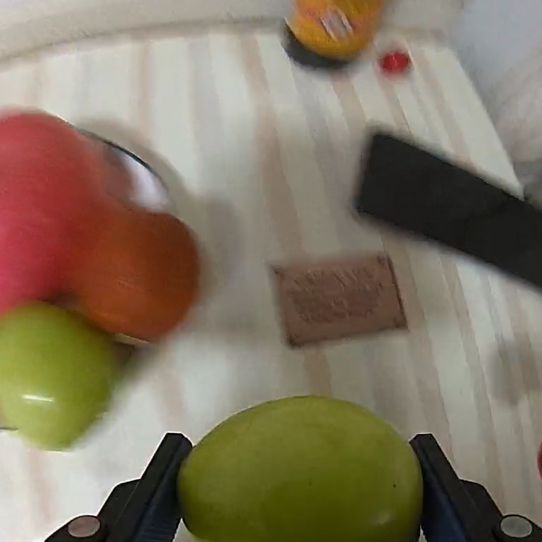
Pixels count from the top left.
- Would a robot that believes the glossy black phone is further right than the flat brown plaque in this view be mistaken?
[A] no
[B] yes
- A
- Which direction should a lid resting on the glossy black phone be shifted in the image to cover the flat brown plaque instead, left or right?
[A] left
[B] right
- A
- If a background remover erased everything farther away than the nearer of the glossy black phone and the green apple at [303, 501], would the glossy black phone be erased?
[A] no
[B] yes
- B
